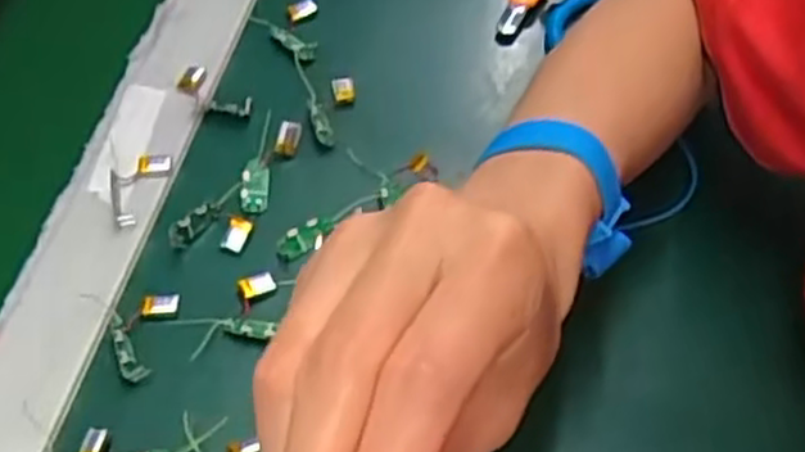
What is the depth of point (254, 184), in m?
0.441
